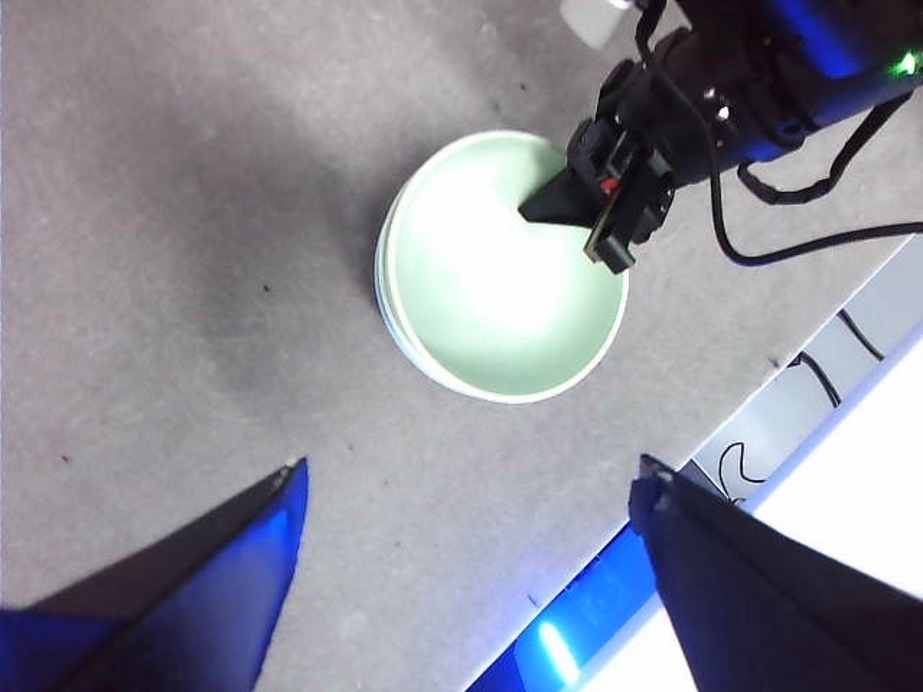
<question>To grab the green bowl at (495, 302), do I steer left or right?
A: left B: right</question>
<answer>B</answer>
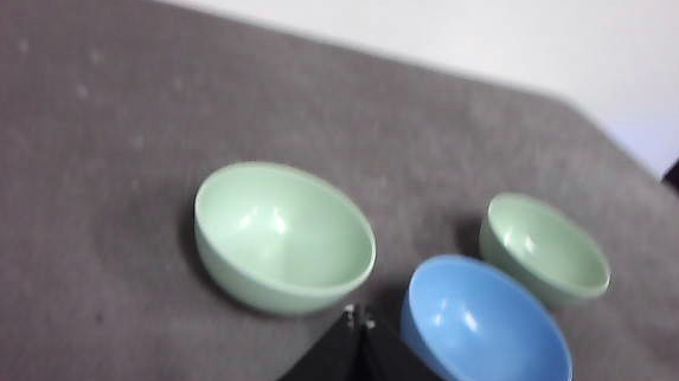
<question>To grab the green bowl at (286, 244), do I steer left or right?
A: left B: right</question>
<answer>A</answer>
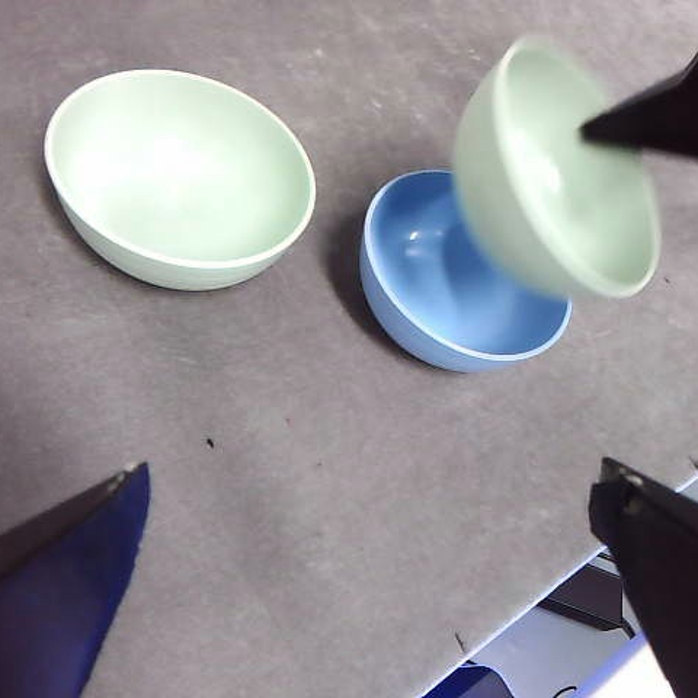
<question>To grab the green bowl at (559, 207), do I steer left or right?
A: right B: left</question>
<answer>A</answer>
